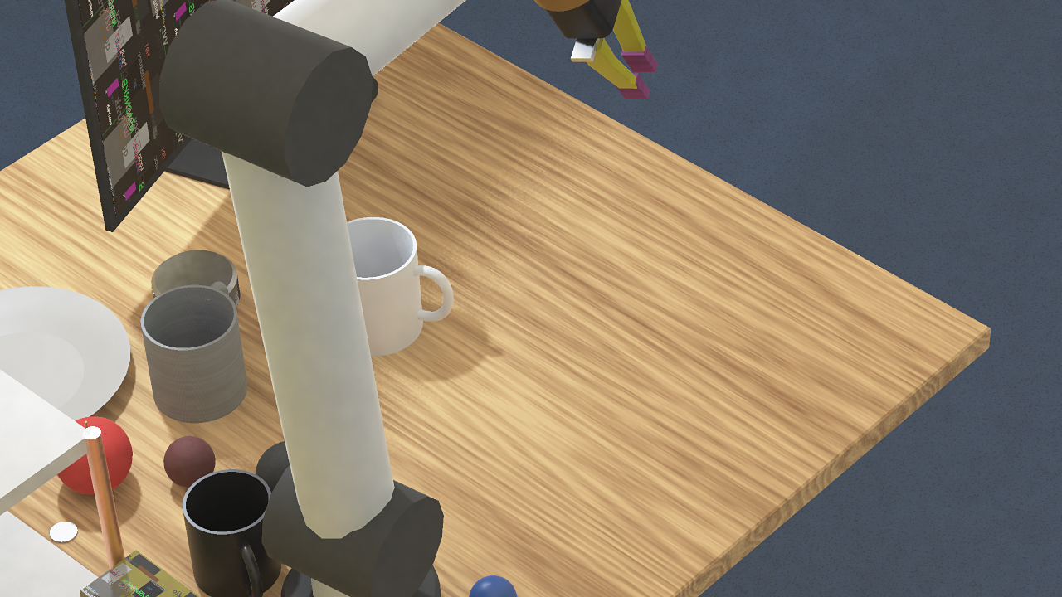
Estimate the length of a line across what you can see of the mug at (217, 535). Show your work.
Physical size ≈ 6.7 cm
Opposite edges: (188, 540), (261, 530)
Size in pixels = sqrt((261 - 188)^2 + (540 - 530)^2) = 74 px
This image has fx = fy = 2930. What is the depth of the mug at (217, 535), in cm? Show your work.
Distance from the camera = focal length * physical size / size in pixels = 2930 * 6.7 / 74 = 265.3 cm
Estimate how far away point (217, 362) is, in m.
2.741
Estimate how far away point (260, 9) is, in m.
3.011
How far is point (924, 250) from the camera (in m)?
4.194
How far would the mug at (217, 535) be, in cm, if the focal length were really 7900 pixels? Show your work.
Distance from the camera = focal length * physical size / size in pixels = 7900 * 6.7 / 74 = 715.3 cm
